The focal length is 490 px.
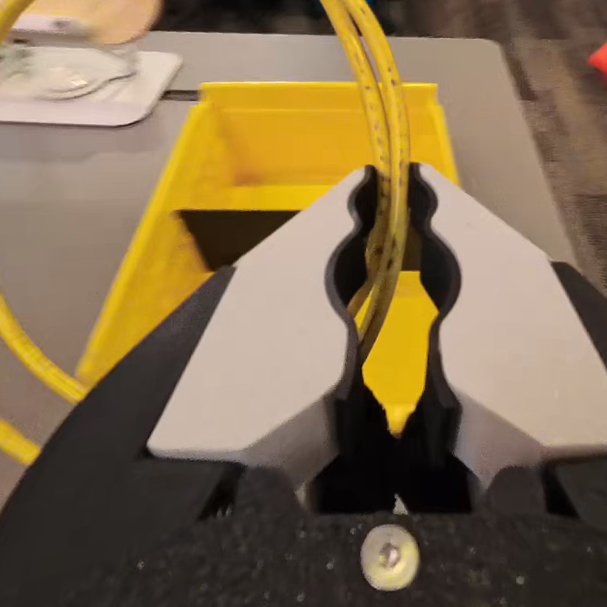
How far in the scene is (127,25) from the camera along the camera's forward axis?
465mm

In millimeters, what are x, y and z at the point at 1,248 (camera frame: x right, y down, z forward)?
(-258, -56, 489)

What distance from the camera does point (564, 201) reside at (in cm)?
132.3

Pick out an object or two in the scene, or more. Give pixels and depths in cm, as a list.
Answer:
- yellow bin (256, 141): 47.4 cm

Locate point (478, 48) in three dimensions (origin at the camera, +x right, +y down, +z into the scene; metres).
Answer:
(0.251, -0.369, 0.627)

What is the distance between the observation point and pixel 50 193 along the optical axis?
1.723 feet

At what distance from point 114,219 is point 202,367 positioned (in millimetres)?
454

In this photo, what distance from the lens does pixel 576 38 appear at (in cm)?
184.8

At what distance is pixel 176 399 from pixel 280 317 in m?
0.020

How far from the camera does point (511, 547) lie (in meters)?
0.052

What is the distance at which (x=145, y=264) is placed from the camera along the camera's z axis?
34.1cm

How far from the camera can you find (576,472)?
0.197ft

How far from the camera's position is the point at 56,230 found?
49.4 cm
